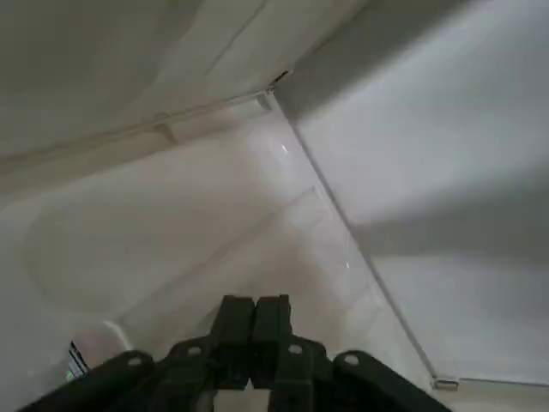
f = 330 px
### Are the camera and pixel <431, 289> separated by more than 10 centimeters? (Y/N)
Y

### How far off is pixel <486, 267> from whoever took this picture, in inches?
Estimated at 7.8 inches.

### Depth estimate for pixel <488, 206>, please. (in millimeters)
Its depth is about 182 millimeters.

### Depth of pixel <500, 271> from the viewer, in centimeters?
About 19.4 centimeters.

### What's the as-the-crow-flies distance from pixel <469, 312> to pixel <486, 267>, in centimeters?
approx 4.0 centimeters

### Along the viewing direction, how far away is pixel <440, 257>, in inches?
Somewhere near 8.4 inches.

